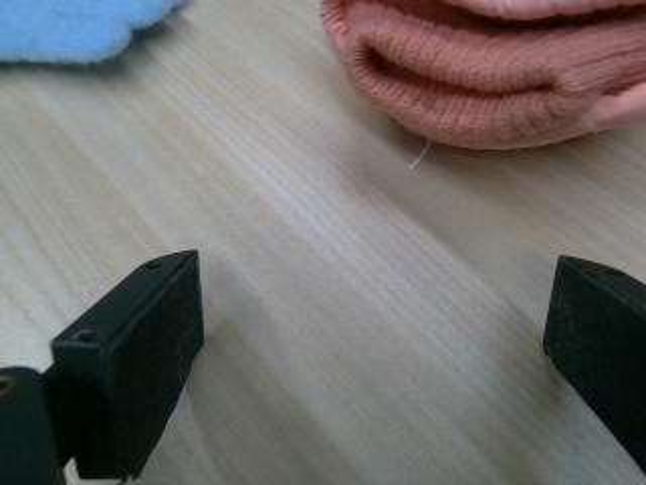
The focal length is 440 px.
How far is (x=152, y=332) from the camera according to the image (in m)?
0.068

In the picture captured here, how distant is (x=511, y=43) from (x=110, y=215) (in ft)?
0.352

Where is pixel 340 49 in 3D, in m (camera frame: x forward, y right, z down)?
(0.134, 0.005, -0.059)

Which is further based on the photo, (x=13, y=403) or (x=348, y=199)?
(x=348, y=199)

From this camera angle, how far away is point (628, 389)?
0.216 feet

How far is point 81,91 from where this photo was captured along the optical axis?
0.140 m

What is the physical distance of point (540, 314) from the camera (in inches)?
4.15

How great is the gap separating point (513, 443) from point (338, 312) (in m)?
0.047

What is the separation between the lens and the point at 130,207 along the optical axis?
0.392 feet

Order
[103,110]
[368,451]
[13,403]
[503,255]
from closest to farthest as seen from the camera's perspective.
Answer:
[13,403], [368,451], [503,255], [103,110]

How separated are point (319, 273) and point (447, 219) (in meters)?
0.038

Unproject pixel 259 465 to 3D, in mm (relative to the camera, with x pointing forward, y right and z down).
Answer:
(90, -13, 46)

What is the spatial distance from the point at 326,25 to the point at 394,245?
7.3cm

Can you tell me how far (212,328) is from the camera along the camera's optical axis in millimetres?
104

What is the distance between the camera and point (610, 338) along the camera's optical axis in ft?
0.228

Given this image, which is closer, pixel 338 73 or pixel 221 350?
pixel 221 350

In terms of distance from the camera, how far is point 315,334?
10.3 centimetres

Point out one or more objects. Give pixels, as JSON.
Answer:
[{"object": "loose thread", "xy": [420, 154]}]
